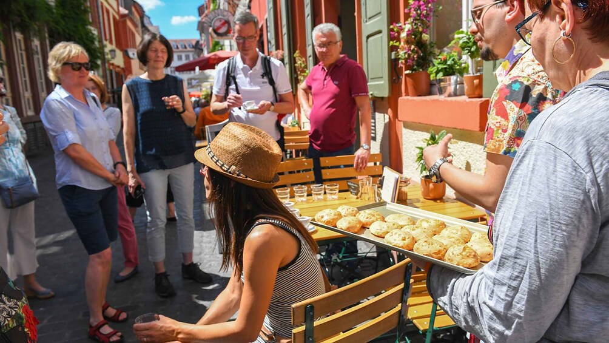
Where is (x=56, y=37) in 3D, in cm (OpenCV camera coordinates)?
(-987, -534, 1809)

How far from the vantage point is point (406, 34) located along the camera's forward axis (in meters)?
4.62

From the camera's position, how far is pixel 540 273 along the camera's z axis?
2.52ft

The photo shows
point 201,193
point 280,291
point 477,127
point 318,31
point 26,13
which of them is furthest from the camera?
point 26,13

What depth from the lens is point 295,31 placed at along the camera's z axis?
449 inches

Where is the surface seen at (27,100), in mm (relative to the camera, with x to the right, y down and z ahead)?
(-9710, -2489, 15930)

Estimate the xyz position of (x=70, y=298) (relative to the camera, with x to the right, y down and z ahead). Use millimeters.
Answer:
(-1947, 1058, 3773)

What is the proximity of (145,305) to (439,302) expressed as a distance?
10.1 ft

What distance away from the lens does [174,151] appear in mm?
3645

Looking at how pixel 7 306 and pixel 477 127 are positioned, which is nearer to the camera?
pixel 7 306

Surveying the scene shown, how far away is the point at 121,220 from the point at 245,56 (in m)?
1.86

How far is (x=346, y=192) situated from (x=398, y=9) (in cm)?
251

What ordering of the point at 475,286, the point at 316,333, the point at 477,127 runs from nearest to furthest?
the point at 475,286, the point at 316,333, the point at 477,127

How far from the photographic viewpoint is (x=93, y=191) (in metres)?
3.06

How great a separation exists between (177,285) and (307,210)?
1.64m

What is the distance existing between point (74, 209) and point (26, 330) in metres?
1.40

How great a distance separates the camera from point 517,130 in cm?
149

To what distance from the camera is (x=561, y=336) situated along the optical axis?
0.84m

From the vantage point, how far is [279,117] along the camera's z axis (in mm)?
5707

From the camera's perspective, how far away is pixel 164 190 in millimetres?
3678

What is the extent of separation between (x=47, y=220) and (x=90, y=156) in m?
3.93

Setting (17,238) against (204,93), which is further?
(204,93)
